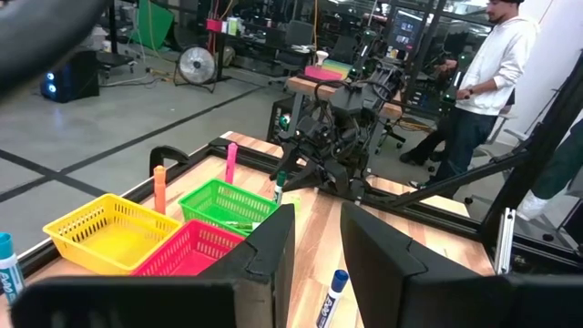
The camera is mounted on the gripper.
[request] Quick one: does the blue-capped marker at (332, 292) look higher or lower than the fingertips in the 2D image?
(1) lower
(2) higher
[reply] 1
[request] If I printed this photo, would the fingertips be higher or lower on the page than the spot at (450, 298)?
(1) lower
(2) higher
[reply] 2
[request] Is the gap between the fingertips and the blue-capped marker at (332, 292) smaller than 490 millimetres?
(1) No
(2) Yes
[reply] 2
